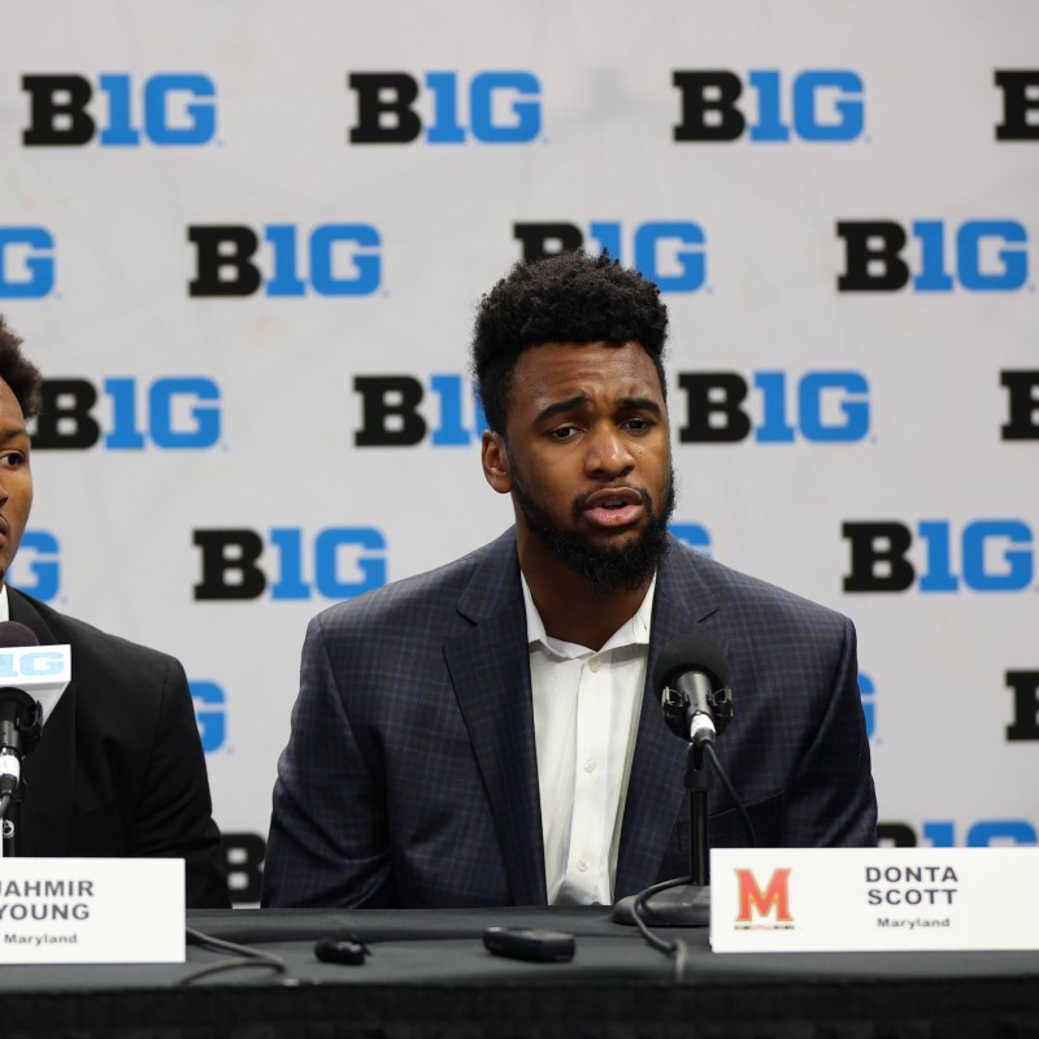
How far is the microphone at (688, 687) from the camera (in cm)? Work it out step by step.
Edge pixels: (691, 632), (691, 743)
Physical size across the line of sight ≈ 8.8 cm
Size in the image = 743 - 632 = 111 px
Focal length ≈ 6350 px
Distance from the camera = focal length · physical size / size in the image = 6350 · 8.8 / 111 = 503.4 cm
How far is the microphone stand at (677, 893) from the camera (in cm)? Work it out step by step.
Edge pixels: (692, 743), (691, 928)
Physical size across the line of sight ≈ 14.7 cm
Size in the image = √((692 - 691)² + (928 - 743)²) = 185 px
Distance from the camera = focal length · physical size / size in the image = 6350 · 14.7 / 185 = 504.6 cm
